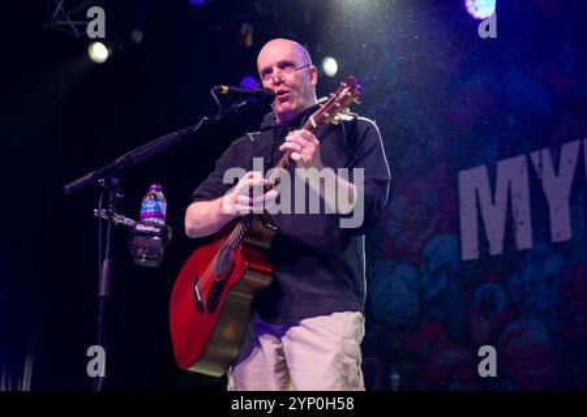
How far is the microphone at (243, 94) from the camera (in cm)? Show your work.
Edges: (212, 91), (274, 96)
Actual size across the view: about 26.7 cm
Apparent size = sqrt((274 - 212)^2 + (96 - 91)^2) = 62 px
Focal length: about 690 px
Depth = focal length * actual size / apparent size = 690 * 26.7 / 62 = 297.1 cm
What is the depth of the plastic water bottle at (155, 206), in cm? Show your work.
Edges: (153, 184), (153, 222)
Actual size across the view: about 26.7 cm
Apparent size = 222 - 184 = 38 px
Depth = focal length * actual size / apparent size = 690 * 26.7 / 38 = 484.8 cm
